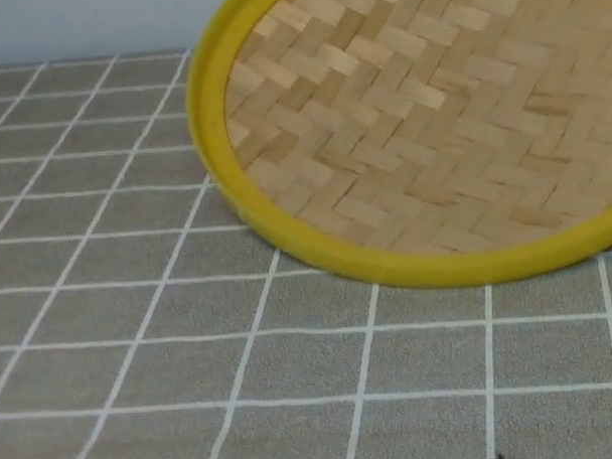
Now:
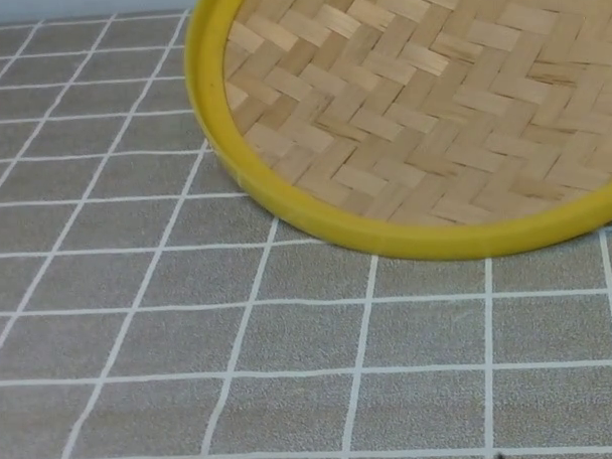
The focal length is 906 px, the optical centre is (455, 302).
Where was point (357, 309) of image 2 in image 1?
[359, 337]
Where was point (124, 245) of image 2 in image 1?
[127, 278]
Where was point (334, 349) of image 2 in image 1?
[336, 377]
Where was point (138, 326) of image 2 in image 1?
[141, 358]
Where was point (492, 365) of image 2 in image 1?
[493, 390]
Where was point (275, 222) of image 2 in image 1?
[276, 254]
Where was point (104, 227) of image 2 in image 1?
[107, 262]
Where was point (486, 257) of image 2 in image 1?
[486, 284]
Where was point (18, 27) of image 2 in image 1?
[23, 69]
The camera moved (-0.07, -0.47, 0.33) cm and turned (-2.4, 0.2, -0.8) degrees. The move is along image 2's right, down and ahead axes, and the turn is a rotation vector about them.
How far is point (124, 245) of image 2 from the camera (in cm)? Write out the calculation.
Match in image 1: (127, 278)
Lens distortion: small
Corrected for the turn = (127, 278) rotated by (2.4, -0.2, 0.8) degrees = (123, 235)
Shift in y = 235 − 245 = -10 px
Pixels from centre = 235 − 302 = -67 px
Depth = (focal length × move down − pixels from centre × move ahead) ÷ shift = (906 × (-0.47) − (-67) × 0.33) ÷ (-10) = (-425.82 − (-22.11)) ÷ (-10) = -403.71 ÷ (-10) = 40.4 cm
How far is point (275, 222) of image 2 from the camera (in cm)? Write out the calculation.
Match in image 1: (276, 254)
Lens distortion: small
Corrected for the turn = (276, 254) rotated by (2.4, -0.2, 0.8) degrees = (273, 213)
Shift in y = 213 − 222 = -9 px, too small to triangulate
Depth ≈ 40.4 cm
